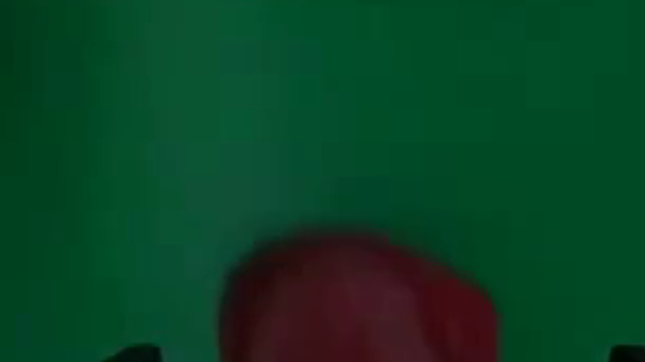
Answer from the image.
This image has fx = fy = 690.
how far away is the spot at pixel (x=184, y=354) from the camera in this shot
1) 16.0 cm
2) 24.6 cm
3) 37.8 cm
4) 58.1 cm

2

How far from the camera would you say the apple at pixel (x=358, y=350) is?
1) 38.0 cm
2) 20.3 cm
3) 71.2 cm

2

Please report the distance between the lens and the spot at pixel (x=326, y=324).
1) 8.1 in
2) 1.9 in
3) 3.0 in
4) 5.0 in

1

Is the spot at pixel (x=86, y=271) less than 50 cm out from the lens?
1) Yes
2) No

1

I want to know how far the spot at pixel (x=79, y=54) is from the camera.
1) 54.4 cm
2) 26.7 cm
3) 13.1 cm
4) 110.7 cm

2

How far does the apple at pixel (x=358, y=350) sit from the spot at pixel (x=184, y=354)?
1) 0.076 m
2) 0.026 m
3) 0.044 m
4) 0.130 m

1

